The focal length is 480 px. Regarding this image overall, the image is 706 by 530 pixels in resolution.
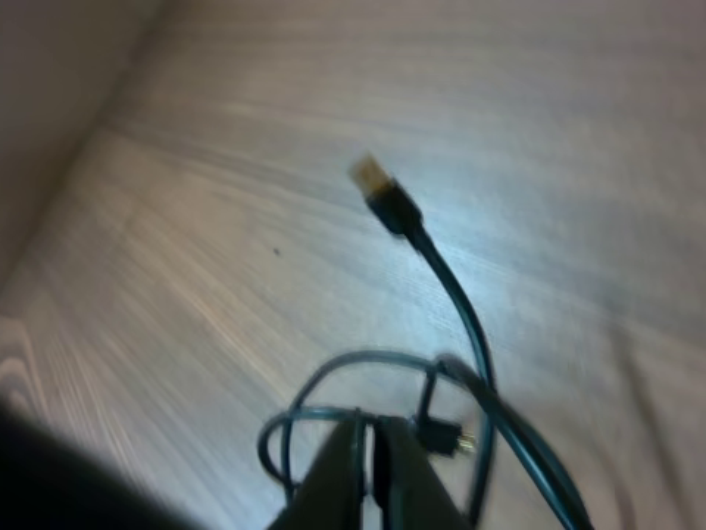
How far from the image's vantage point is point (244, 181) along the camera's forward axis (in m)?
0.44

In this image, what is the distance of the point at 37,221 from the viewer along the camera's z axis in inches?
28.19

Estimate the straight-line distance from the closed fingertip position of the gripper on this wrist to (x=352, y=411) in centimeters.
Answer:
20.4

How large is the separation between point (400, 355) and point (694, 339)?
0.15 m

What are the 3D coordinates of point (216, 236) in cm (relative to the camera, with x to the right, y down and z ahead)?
(-12.3, -2.6, 43.9)

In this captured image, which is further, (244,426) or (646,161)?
(244,426)

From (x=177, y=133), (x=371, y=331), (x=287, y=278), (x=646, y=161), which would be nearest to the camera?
(x=646, y=161)

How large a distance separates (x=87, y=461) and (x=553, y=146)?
1.540 ft

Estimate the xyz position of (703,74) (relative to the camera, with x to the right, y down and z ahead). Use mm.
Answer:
(182, -99, 236)

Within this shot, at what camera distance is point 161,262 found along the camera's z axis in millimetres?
479

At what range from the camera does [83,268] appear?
57.9 cm

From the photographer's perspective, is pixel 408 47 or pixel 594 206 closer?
pixel 594 206

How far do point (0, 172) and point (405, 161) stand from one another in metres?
0.62

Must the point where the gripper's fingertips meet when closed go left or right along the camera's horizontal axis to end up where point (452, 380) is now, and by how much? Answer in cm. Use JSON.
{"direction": "right", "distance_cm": 5.1}

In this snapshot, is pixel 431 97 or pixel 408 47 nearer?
pixel 431 97

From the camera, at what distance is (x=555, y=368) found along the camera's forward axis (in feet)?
0.76

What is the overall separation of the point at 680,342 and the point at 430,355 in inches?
4.91

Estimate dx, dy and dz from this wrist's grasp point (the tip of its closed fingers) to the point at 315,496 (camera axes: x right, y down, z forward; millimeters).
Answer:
(-9, -5, -33)

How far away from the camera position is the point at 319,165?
1.275 feet

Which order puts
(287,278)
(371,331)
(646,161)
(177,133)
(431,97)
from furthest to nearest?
(177,133), (287,278), (431,97), (371,331), (646,161)

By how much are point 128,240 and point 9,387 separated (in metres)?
0.25

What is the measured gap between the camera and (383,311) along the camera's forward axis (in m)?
0.31

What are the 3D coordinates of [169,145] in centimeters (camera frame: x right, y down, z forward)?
(-20.8, -13.7, 55.2)

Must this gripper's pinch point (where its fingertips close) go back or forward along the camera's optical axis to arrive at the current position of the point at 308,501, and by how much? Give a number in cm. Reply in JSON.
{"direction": "back", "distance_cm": 3.4}

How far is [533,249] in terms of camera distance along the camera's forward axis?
0.26 m

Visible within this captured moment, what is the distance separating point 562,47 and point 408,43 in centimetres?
12.8

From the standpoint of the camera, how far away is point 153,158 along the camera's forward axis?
1.858 ft
